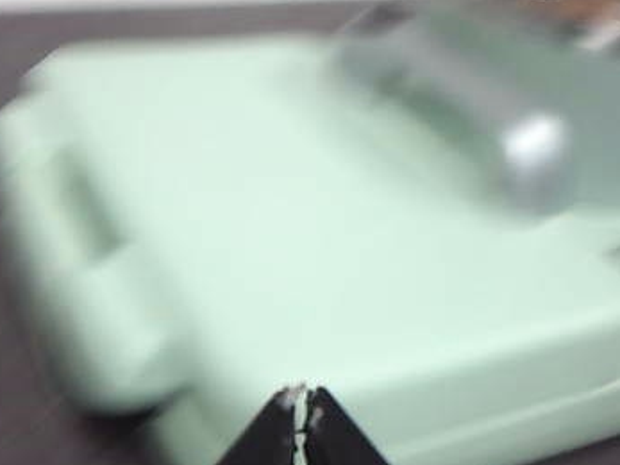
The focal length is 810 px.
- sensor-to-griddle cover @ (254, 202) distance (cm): 28.8
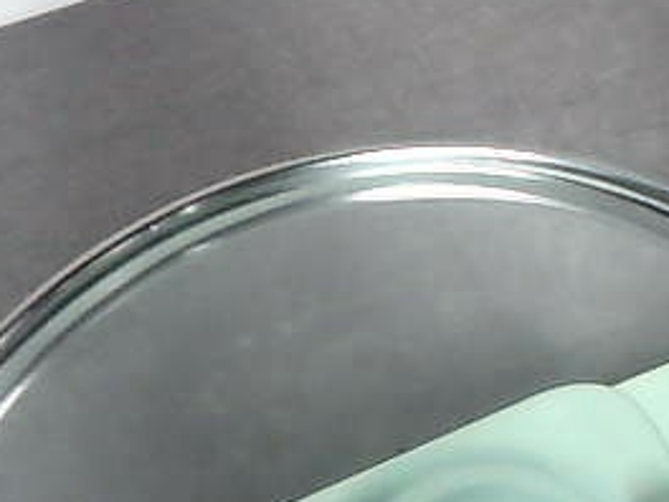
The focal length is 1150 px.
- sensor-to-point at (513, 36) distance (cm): 58.4
